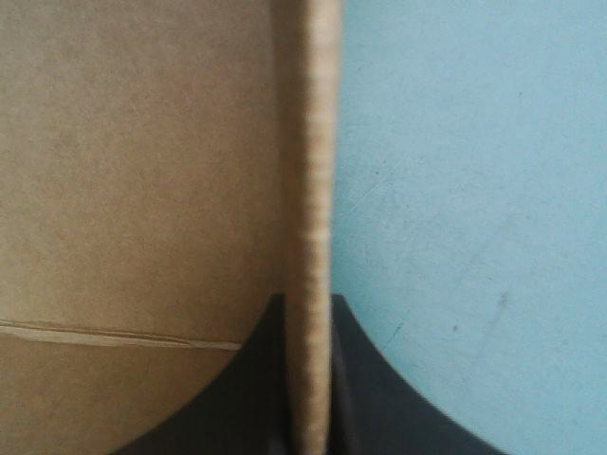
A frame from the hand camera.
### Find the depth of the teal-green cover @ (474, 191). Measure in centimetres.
33.5

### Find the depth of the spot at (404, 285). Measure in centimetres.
32.7

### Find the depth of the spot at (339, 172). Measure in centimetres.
33.8

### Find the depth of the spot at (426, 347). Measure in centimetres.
31.9

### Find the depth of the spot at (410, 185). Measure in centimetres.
33.8

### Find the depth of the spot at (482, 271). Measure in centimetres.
32.5

